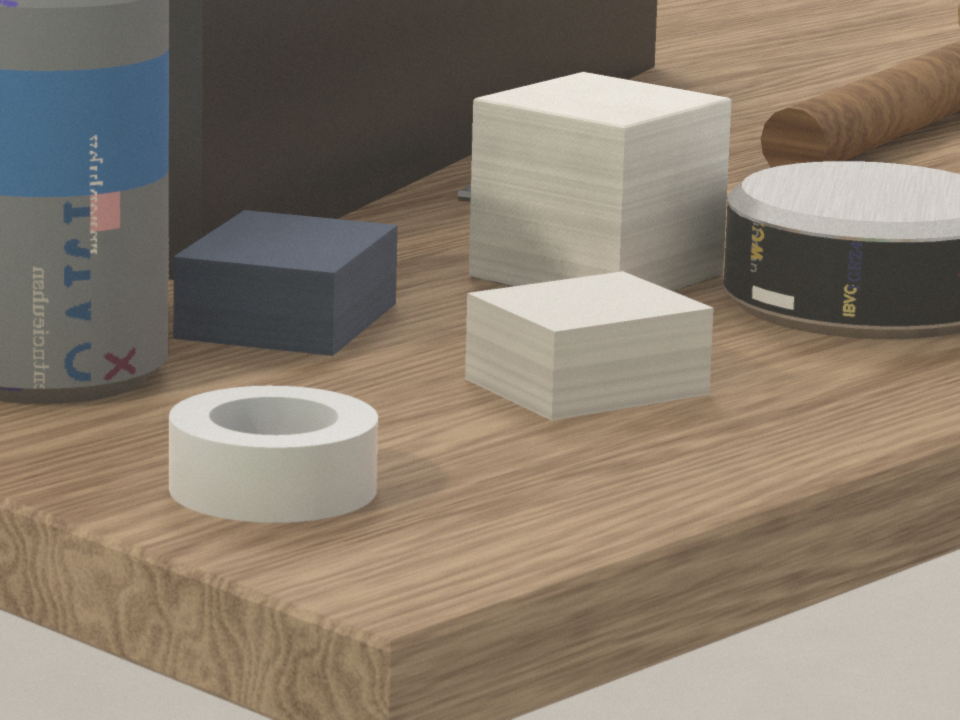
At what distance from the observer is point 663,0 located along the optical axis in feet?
5.018

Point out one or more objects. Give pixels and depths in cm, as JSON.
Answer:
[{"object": "block", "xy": [598, 182], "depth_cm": 103.1}]

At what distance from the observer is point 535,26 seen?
126.8cm

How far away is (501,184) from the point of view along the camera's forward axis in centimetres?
105.3

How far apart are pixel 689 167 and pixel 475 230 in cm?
6.8

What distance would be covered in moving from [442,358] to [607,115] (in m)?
0.100

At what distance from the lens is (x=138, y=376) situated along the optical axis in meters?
0.938

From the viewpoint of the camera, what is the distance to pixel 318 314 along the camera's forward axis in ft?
3.216

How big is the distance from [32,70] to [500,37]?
363mm

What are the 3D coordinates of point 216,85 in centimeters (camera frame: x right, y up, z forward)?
(-7.9, 8.2, 104.4)

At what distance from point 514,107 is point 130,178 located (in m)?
0.163

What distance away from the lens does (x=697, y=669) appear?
312.6 cm

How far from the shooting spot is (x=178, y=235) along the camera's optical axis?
1.052 meters

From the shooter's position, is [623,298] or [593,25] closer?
[623,298]

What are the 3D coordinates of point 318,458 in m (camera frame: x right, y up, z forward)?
(-0.039, -0.024, 0.842)

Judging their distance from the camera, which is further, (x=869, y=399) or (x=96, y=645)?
(x=869, y=399)

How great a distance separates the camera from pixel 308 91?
3.617ft

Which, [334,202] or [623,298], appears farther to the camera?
[334,202]
